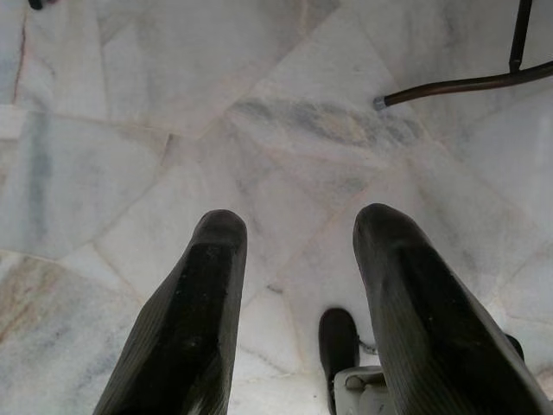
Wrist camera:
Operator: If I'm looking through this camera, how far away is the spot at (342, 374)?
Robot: 41.1 centimetres
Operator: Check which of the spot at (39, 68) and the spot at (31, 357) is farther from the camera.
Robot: the spot at (39, 68)
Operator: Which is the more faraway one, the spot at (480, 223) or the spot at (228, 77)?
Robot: the spot at (228, 77)
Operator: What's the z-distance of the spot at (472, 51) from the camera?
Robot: 73.3 centimetres
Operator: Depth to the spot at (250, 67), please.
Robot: 75.9 centimetres
